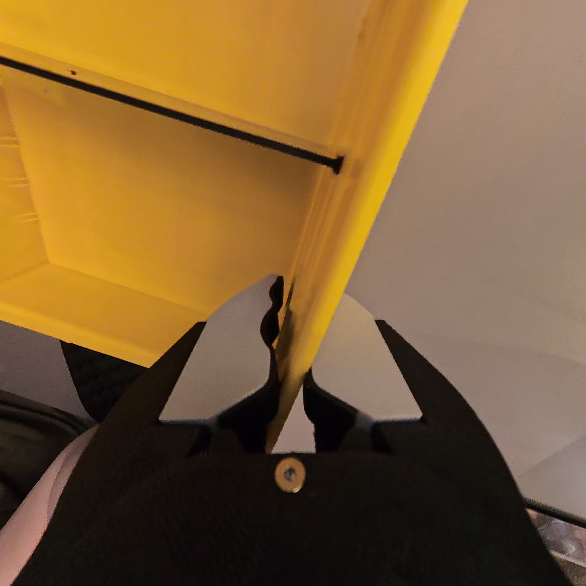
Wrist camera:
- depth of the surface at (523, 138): 11.9 cm
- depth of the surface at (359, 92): 9.0 cm
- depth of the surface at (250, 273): 17.7 cm
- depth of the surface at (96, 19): 12.5 cm
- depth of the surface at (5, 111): 15.2 cm
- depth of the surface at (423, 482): 4.9 cm
